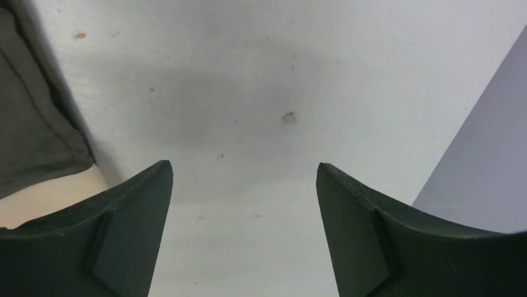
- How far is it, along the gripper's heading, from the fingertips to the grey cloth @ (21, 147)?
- 0.5in
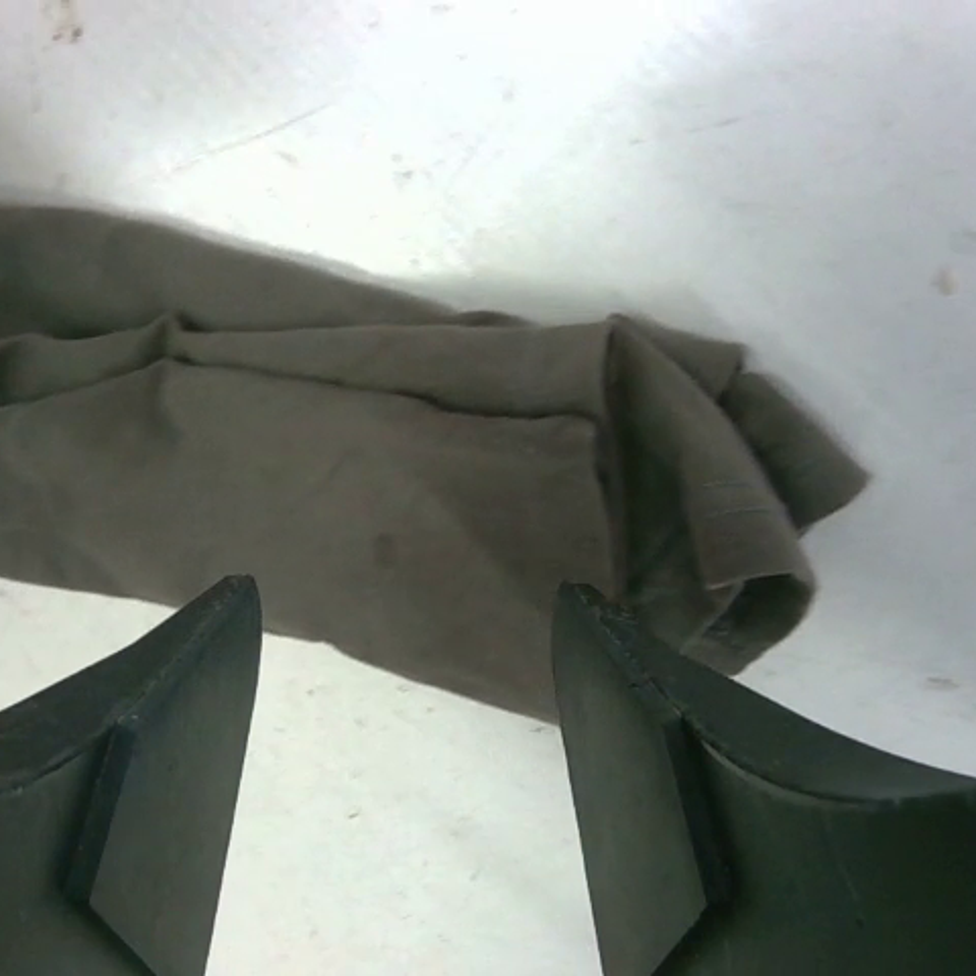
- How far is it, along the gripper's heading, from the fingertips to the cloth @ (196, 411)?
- 2.3in
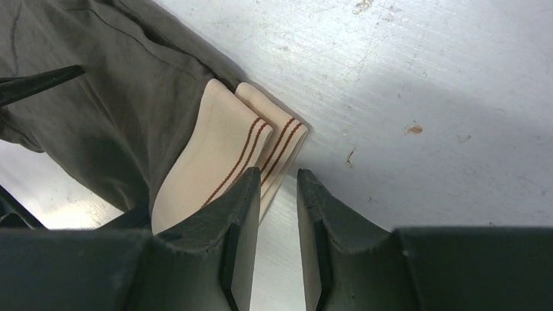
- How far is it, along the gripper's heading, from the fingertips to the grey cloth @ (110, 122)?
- 2.2in
